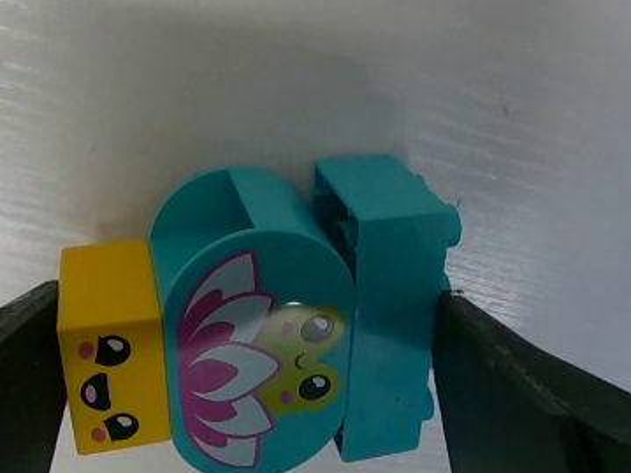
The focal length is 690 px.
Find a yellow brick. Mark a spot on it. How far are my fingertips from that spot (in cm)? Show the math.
Where the fingertips would meet: pixel (253, 305), depth ≈ 14.9 cm
Yellow brick: pixel (111, 331), depth ≈ 12.9 cm
Forward = object depth − fingertip depth = 12.9 − 14.9 = -2.0 cm
Right of the fingertips ≈ -2.6 cm
Down from the fingertips ≈ 0.3 cm
Straight-line distance = √(forward² + right² + down²) = √((-2.0)² + (-2.6)² + 0.3²) = 3.3 cm
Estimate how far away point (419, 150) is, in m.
0.160
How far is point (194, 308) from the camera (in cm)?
13.1
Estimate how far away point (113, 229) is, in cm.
16.4
